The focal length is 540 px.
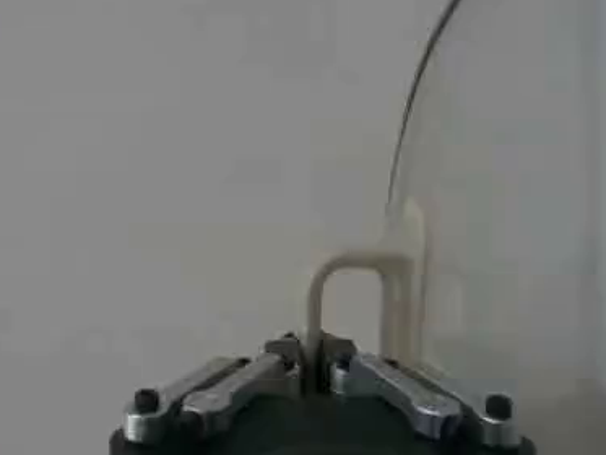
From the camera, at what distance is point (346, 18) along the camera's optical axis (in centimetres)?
52.1

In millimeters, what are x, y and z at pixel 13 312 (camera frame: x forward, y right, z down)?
(589, -325, 96)

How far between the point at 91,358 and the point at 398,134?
41.7cm

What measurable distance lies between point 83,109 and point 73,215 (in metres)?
0.114

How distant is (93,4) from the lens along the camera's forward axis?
0.527m

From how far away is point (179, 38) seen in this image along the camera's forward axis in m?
0.531

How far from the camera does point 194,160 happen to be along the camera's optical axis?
1.825 feet

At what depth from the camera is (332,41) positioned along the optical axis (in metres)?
0.526

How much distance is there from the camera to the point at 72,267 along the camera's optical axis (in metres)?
0.583

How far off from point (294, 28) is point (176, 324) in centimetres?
33.9

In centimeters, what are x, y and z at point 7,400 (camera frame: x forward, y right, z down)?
(61.5, -34.6, 20.2)

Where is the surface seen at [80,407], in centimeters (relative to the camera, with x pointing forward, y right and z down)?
(60.5, -25.4, 20.5)

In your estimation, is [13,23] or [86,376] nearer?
[13,23]

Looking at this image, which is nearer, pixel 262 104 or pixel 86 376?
pixel 262 104

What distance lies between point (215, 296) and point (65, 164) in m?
0.213

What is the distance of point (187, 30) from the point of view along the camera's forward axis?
1.736 ft

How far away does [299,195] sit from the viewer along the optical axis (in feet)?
1.834

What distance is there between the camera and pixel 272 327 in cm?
58.6

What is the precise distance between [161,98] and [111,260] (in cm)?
18.6

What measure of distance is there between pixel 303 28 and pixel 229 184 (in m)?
0.174
